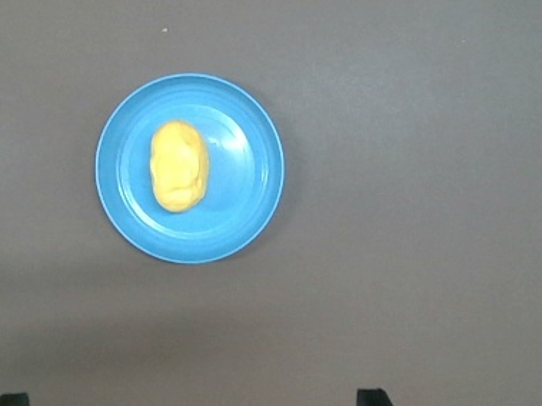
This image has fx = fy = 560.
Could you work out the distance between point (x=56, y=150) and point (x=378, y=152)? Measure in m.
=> 0.348 m
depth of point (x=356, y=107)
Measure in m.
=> 0.594 m
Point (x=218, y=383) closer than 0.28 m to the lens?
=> no
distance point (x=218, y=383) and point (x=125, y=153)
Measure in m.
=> 0.271 m
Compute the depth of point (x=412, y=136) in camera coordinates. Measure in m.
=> 0.597 m
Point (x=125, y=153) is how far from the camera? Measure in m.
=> 0.582 m
